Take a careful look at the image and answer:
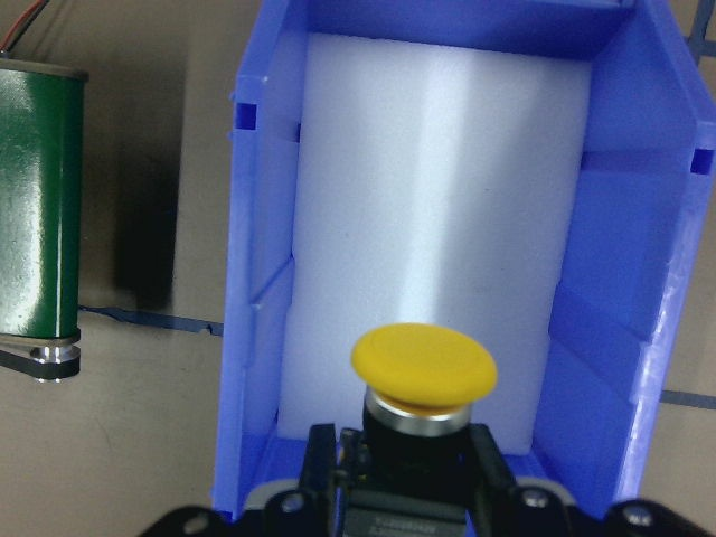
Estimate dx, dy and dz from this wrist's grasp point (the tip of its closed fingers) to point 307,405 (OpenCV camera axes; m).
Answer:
(-0.047, 0.034, 0.186)

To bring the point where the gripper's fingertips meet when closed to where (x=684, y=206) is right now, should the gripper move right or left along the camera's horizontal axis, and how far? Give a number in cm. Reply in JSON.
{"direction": "right", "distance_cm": 12.9}

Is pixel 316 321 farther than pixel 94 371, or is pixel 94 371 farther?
pixel 94 371

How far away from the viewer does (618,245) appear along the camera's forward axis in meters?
0.27

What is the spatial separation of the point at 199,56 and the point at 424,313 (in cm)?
22.4

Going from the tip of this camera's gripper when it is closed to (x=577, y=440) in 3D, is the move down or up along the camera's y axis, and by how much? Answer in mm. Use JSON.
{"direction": "down", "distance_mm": 41}

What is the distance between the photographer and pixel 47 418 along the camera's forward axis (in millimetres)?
393

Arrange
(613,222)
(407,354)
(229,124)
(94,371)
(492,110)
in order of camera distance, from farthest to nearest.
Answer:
(94,371) > (229,124) > (492,110) > (613,222) > (407,354)

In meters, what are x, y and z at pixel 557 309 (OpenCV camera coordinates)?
(0.126, 0.026, 0.333)

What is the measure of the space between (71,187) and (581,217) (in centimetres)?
30.0

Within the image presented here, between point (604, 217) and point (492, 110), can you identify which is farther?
point (492, 110)

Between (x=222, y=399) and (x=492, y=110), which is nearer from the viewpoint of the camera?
(x=222, y=399)

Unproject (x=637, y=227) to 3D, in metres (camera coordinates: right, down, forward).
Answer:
(0.138, -0.020, 0.259)

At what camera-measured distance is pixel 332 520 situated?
0.424 feet

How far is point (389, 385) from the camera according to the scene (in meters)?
0.14

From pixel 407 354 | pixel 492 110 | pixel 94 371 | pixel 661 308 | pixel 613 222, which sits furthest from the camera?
pixel 94 371

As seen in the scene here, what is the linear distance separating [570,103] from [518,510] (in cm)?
27.4

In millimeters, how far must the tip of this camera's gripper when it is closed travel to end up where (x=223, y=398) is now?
114

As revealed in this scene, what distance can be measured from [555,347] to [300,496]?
26.0cm

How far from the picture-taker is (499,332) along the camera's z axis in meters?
0.34

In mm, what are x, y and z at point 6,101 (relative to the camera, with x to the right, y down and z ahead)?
(-191, -90, 278)

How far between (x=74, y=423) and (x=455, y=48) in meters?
0.38

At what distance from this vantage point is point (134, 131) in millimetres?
350

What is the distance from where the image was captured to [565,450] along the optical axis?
312mm

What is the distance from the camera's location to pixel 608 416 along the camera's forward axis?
26.8cm

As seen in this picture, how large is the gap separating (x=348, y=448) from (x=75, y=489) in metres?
0.35

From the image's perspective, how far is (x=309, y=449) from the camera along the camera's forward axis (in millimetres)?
141
